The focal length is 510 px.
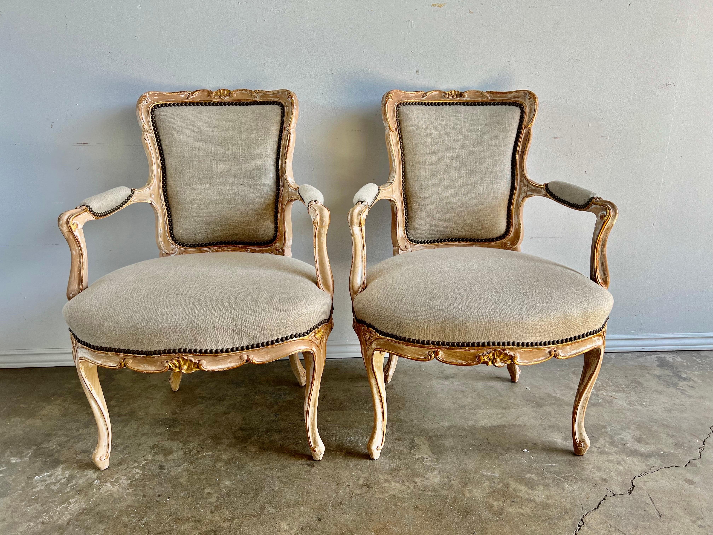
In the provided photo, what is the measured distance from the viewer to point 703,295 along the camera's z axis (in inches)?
84.2

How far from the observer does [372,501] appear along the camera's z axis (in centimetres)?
133

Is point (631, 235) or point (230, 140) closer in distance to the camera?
point (230, 140)

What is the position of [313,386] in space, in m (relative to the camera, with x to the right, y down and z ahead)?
(-0.12, 0.33, 1.41)

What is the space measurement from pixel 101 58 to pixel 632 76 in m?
1.93

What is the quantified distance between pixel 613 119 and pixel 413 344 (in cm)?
129

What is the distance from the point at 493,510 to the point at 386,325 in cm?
54

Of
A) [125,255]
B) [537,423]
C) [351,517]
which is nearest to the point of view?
[351,517]

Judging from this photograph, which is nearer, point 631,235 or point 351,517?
point 351,517

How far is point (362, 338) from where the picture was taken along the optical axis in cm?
142

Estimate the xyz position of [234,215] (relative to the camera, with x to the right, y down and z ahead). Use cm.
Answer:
(-41, -18, 171)

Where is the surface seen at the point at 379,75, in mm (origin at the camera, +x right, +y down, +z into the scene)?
(85, -702, 1865)

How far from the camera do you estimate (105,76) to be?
1822 mm

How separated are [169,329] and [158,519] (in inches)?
19.0

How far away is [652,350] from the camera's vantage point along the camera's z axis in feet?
7.14

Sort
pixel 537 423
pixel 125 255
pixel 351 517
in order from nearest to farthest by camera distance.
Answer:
pixel 351 517 → pixel 537 423 → pixel 125 255

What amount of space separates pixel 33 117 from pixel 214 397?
3.98 feet

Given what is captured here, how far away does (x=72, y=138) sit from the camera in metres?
1.88

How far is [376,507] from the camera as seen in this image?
51.5 inches

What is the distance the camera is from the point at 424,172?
5.67ft

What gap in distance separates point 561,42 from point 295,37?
96cm

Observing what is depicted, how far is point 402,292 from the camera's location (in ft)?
4.30
